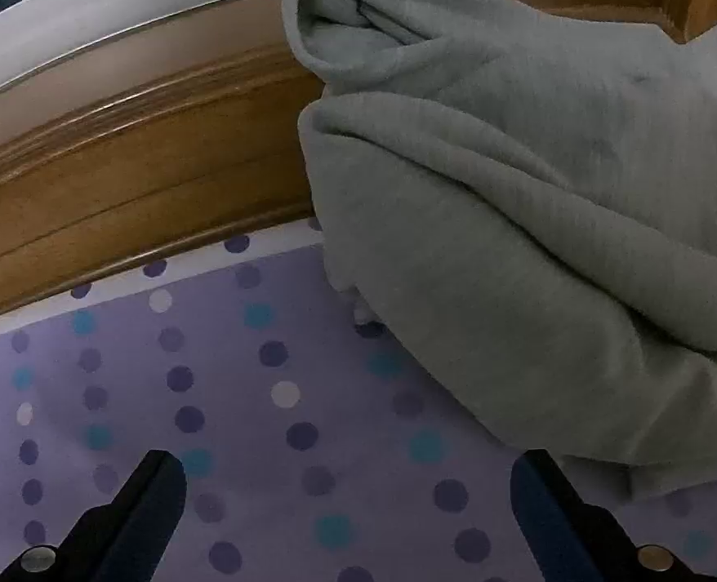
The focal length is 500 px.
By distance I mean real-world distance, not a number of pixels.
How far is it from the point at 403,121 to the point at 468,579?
138 millimetres

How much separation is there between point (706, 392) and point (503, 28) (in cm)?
14.5

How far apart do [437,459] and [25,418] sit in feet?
0.530

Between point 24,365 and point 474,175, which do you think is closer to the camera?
point 474,175

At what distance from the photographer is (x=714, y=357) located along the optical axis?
14.5 cm

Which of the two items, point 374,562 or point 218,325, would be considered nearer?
point 374,562

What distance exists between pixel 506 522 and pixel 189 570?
0.104 meters

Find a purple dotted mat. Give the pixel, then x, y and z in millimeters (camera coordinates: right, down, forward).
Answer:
(218, 507), at (-46, 71, 151)

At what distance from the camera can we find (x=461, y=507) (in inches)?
5.82

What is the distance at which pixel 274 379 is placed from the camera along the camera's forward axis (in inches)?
6.85

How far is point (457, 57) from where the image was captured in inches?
5.89

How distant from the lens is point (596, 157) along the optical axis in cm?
15.1

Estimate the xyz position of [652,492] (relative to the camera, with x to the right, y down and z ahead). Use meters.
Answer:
(0.101, 0.067, 0.141)

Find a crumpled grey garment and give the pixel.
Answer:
[545, 228]

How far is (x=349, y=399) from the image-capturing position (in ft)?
0.557

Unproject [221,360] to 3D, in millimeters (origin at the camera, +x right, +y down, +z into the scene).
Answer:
(-50, 25, 178)

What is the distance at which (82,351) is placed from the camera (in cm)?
18.2

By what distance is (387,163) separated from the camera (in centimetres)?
13.9
